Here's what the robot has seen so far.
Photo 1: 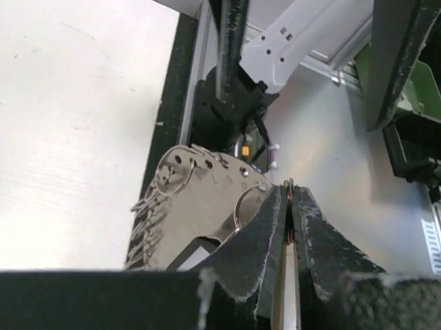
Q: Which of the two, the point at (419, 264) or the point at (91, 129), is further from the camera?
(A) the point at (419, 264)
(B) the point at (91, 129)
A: (A)
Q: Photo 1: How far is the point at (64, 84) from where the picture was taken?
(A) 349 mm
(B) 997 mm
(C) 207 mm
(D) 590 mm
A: (D)
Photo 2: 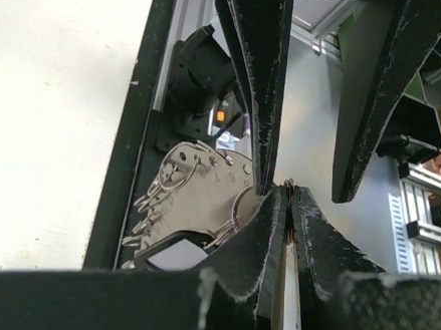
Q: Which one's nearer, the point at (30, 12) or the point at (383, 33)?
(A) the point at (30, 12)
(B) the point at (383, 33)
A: (B)
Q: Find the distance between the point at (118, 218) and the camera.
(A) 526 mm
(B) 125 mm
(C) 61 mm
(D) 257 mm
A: (A)
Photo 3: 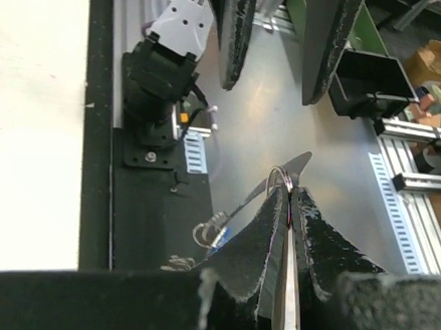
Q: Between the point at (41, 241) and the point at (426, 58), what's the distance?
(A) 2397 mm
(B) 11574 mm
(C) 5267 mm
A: (A)
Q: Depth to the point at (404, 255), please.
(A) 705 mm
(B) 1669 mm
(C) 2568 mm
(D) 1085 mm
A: (A)
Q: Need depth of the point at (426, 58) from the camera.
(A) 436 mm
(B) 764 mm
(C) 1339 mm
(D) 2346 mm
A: (D)
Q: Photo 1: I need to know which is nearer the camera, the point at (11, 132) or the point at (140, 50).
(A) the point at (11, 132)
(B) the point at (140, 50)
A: (A)
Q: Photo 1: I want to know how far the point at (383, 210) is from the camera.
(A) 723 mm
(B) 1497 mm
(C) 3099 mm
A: (A)
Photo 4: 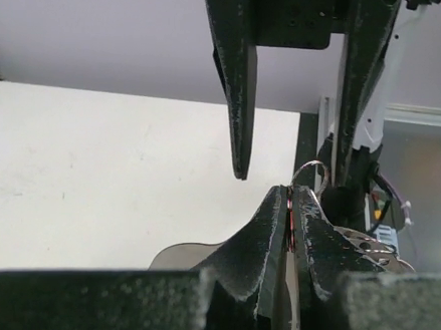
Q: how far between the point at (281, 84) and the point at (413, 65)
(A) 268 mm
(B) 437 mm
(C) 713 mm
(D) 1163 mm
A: (A)
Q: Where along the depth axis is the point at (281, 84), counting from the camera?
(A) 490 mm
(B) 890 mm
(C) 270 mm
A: (B)
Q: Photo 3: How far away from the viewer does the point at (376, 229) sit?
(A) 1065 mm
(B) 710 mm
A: (B)
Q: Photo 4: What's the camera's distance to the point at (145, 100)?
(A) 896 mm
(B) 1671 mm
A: (A)
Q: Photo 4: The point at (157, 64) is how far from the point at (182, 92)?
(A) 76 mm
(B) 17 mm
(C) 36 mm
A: (A)
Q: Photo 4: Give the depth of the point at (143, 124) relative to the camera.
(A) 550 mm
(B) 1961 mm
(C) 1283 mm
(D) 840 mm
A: (D)
